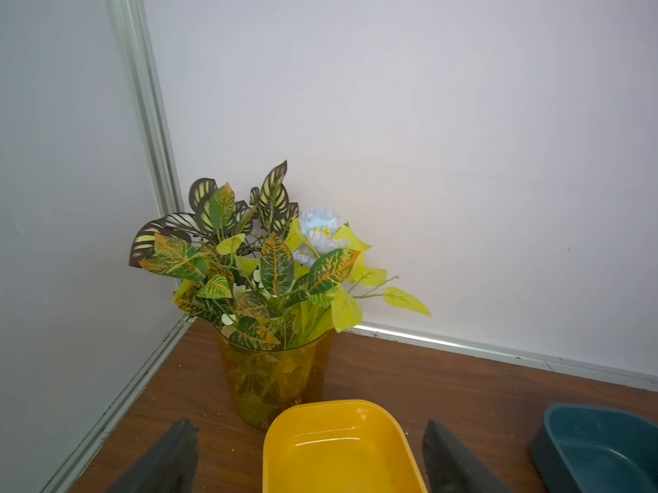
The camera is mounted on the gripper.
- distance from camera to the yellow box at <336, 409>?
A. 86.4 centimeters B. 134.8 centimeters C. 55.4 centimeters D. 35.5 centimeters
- D
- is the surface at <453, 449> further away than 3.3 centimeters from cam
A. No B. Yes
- B
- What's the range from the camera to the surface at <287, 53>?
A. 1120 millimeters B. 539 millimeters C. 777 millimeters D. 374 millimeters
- D
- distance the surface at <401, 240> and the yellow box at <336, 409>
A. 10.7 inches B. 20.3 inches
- A
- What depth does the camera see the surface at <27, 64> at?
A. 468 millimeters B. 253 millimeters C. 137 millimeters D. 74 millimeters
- B
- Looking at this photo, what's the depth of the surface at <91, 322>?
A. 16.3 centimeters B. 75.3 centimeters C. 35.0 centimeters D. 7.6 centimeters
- C
